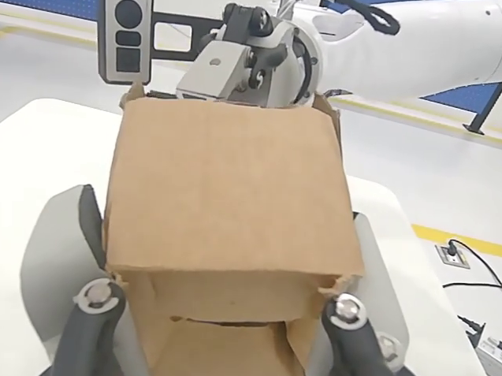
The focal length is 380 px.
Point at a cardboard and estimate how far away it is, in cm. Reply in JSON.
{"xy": [231, 234], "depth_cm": 9.9}
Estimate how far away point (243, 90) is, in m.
0.21
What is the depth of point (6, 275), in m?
0.32
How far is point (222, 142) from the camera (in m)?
0.12
